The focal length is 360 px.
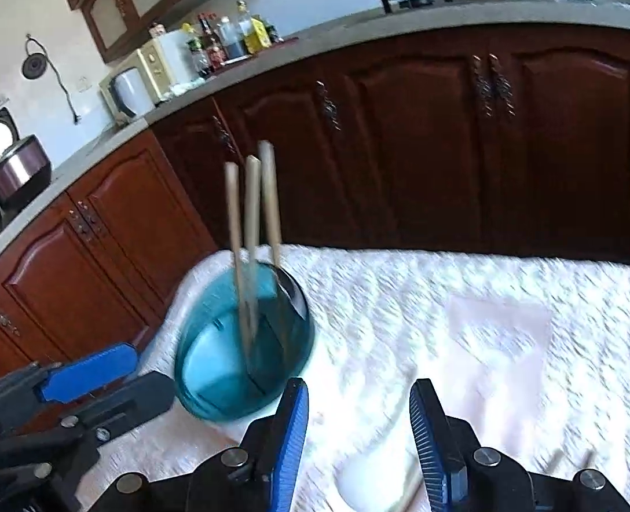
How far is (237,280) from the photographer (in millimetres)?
282

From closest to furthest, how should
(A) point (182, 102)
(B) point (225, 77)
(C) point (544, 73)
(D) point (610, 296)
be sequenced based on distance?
(D) point (610, 296)
(C) point (544, 73)
(B) point (225, 77)
(A) point (182, 102)

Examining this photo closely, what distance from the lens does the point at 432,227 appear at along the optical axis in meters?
1.003

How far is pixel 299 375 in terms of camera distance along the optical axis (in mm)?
214

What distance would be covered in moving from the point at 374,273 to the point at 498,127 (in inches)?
23.60

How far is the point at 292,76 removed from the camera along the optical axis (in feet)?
2.876

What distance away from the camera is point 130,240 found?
1221mm

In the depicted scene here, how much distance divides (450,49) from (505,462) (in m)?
0.813

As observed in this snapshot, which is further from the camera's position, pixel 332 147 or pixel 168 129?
pixel 168 129

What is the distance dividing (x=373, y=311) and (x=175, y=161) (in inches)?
48.47

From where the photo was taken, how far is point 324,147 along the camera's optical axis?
99.3 cm

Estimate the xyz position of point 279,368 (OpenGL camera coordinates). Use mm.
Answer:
(-29, -87, -271)

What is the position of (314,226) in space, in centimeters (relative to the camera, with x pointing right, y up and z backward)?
(-0.4, 10.2, -122.8)

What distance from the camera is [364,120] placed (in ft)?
2.885

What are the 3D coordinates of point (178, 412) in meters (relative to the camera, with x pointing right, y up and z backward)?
(-0.164, -0.176, -0.366)

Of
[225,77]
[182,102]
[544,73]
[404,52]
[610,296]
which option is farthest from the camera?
[182,102]

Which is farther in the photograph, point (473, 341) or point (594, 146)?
point (594, 146)

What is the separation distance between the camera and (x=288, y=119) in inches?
38.59

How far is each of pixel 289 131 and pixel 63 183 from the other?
78.3 centimetres

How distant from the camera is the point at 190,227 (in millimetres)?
1457

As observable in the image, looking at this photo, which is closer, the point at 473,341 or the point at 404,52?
the point at 473,341

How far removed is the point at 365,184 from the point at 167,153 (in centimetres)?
81.6

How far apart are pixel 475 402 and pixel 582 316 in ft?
0.395
